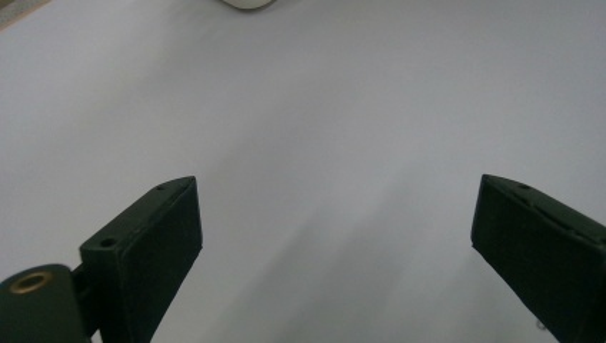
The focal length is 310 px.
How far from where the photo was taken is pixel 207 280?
13.9 cm

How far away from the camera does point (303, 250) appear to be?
0.138 metres

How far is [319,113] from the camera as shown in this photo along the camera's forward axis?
6.90 inches

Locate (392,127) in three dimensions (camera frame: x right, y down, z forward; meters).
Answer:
(0.046, -0.023, 0.162)

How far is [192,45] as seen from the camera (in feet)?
0.749

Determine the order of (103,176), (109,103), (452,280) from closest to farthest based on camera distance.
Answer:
(452,280)
(103,176)
(109,103)

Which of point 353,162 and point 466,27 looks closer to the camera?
point 353,162

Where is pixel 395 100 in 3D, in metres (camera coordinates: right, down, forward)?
(0.051, -0.039, 0.171)

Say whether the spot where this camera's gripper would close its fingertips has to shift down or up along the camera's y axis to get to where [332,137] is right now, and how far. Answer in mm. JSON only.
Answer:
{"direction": "up", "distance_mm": 25}

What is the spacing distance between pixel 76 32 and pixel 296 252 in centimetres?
28.0

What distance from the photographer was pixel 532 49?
172 mm

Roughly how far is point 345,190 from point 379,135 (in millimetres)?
36

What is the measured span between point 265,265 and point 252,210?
28 millimetres

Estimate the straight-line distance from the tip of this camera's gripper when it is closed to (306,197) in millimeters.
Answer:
38

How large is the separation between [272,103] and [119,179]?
0.321 feet

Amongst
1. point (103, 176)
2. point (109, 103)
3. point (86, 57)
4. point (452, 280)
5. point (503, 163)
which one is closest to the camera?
point (452, 280)

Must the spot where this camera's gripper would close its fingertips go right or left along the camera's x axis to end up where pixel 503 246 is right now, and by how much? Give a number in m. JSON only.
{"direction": "right", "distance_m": 0.044}

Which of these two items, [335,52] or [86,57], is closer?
[335,52]

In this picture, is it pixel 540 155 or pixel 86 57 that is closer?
pixel 540 155

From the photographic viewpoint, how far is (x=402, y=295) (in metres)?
0.122

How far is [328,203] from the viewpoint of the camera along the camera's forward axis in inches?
5.79

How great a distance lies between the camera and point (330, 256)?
0.135m

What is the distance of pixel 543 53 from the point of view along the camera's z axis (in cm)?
16.9

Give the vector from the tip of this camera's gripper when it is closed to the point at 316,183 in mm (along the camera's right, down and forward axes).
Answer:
(-3, -2, 40)

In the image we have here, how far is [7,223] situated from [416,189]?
22.2 centimetres

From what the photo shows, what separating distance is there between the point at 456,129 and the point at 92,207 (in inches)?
7.80

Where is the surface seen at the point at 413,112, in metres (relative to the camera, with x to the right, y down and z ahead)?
(0.059, -0.032, 0.165)
